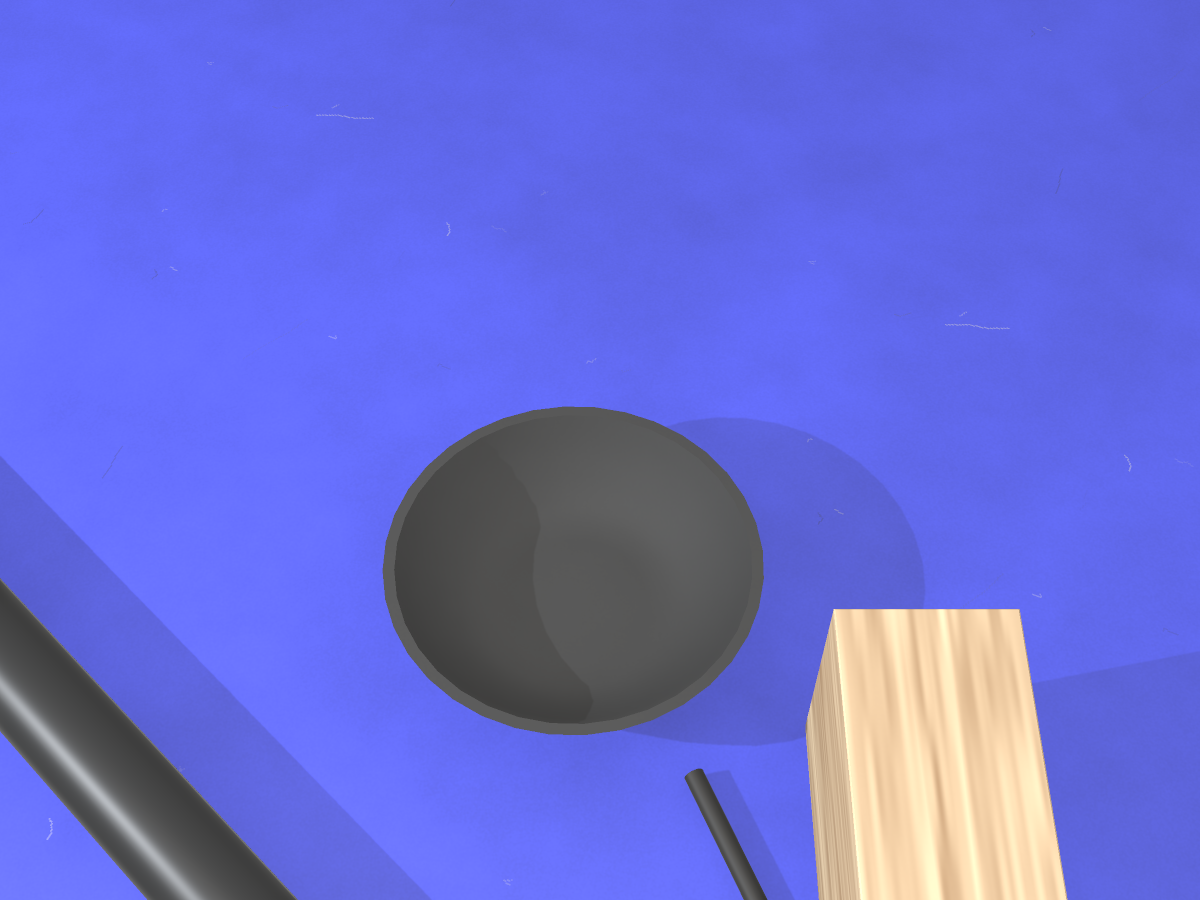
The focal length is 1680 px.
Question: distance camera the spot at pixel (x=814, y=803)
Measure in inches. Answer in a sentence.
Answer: Relative to the camera, the spot at pixel (x=814, y=803) sits at a depth of 16 inches.

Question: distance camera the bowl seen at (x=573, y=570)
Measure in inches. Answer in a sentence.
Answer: Relative to the camera, the bowl seen at (x=573, y=570) sits at a depth of 18 inches.

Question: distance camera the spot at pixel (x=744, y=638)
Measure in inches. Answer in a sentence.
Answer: Relative to the camera, the spot at pixel (x=744, y=638) sits at a depth of 16 inches.

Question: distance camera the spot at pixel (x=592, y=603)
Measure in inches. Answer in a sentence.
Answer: Relative to the camera, the spot at pixel (x=592, y=603) sits at a depth of 18 inches.

